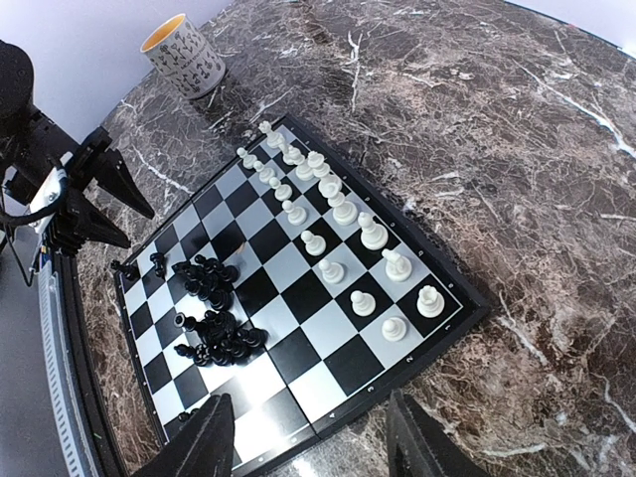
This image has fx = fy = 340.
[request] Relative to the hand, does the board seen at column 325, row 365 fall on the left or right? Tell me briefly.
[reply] Right, no doubt.
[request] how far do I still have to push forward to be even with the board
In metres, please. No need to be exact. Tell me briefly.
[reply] Around 0.10 m forward.
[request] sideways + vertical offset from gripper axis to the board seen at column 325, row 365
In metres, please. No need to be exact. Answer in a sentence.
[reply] Shift 0.01 m right and 0.09 m down.
